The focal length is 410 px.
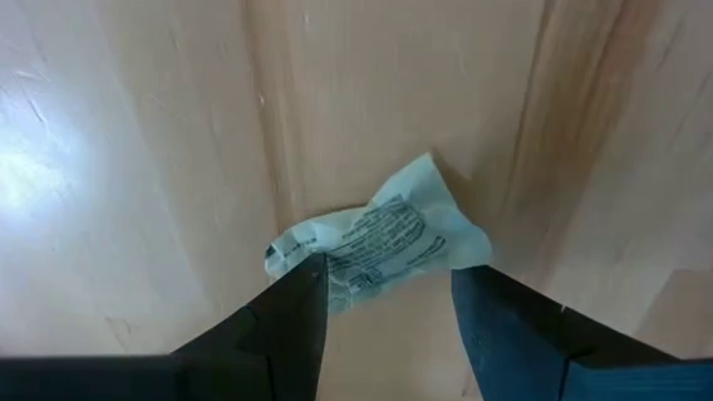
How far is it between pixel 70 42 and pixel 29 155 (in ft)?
0.128

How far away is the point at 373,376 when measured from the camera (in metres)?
0.143

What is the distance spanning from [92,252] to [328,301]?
7.7cm

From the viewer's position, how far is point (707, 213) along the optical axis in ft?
0.291

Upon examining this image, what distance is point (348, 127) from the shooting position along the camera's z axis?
8.9 cm

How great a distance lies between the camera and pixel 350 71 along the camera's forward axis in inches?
3.20

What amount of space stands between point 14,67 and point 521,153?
11.5 centimetres

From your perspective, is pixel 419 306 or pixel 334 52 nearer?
pixel 334 52

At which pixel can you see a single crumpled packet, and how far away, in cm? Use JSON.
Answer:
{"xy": [377, 238], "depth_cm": 10.1}

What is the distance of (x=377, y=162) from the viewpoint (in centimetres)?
9.3

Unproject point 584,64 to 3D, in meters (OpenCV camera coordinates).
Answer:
(0.042, -0.025, 0.075)

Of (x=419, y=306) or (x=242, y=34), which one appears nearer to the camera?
(x=242, y=34)

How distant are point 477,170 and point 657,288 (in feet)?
0.194

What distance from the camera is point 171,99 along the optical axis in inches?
3.57

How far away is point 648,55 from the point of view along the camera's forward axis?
0.072 m

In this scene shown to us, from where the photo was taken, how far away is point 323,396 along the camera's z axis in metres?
0.156

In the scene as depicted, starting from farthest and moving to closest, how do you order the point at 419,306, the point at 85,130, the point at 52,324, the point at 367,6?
the point at 52,324
the point at 419,306
the point at 85,130
the point at 367,6

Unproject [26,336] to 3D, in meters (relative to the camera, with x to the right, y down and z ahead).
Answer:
(-0.133, 0.055, 0.161)
